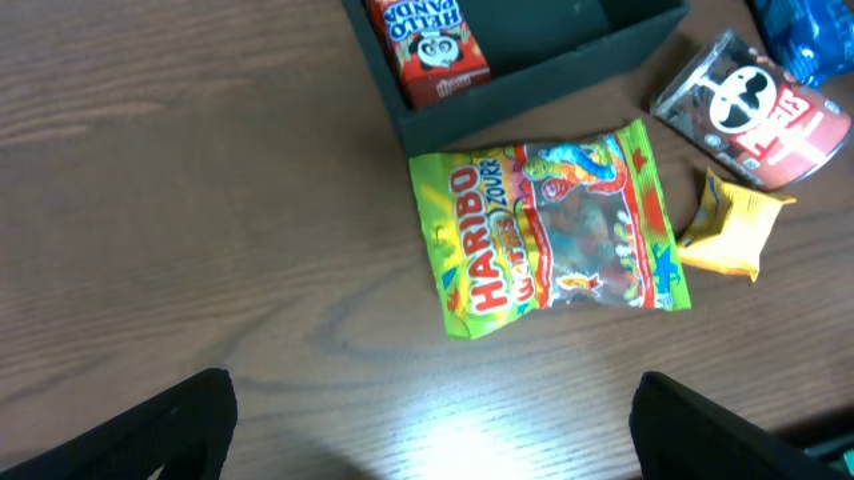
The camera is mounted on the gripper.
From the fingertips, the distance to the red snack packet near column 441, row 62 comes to 25.1 cm.
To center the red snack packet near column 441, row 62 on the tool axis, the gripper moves 0.7 cm right and 5.2 cm up.
